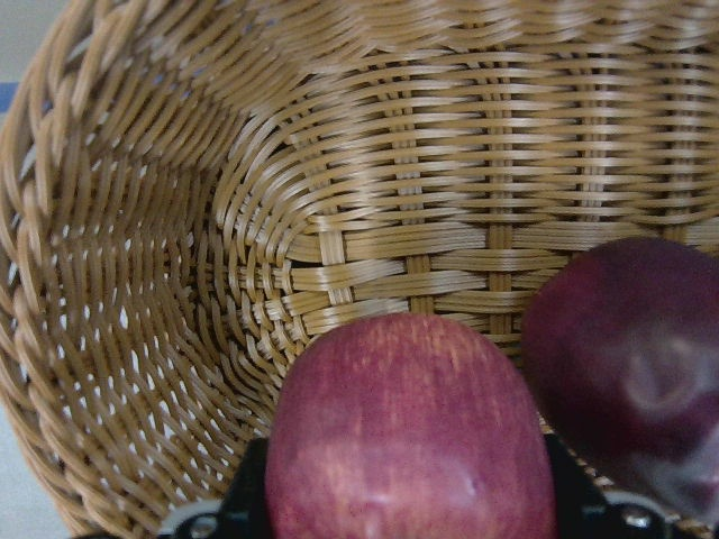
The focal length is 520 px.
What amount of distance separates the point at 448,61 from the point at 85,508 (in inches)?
7.08

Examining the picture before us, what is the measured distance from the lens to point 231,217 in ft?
0.623

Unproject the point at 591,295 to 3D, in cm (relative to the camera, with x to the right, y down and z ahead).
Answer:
(6.8, 0.8, 15.5)

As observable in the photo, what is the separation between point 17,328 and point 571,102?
0.188 meters

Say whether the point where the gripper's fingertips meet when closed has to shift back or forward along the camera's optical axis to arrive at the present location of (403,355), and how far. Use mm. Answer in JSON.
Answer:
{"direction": "back", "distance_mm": 24}

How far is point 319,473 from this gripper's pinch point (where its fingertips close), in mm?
44

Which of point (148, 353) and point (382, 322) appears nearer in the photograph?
point (382, 322)

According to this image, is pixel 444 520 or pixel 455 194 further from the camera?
pixel 455 194

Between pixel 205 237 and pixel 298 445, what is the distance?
3.73 inches

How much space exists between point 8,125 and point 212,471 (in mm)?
129

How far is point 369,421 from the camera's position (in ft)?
0.418

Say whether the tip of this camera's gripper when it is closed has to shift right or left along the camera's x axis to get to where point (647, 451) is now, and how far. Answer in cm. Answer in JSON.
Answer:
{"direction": "right", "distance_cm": 6.2}

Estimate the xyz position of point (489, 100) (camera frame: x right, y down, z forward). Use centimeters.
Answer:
(4.5, -5.9, 18.4)

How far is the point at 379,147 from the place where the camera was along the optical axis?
0.186 metres

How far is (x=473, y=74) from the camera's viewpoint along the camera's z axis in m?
0.181

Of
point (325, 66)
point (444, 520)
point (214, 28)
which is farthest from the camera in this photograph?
point (325, 66)

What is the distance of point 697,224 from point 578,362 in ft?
0.300

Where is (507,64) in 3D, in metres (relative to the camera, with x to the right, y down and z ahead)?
(0.051, -0.072, 0.182)

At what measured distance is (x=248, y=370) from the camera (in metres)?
0.205

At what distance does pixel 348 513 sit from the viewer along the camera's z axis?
0.120m

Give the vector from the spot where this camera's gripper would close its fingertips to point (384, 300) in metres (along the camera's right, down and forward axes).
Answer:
(-0.003, -0.046, 0.039)

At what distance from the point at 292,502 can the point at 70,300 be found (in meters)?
0.083

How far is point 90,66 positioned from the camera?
12.1cm

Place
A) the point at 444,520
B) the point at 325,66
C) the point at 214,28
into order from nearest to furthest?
the point at 444,520
the point at 214,28
the point at 325,66

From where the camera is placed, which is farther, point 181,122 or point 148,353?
point 148,353

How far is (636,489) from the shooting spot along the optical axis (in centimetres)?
14.4

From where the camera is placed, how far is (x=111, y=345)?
16.3 cm
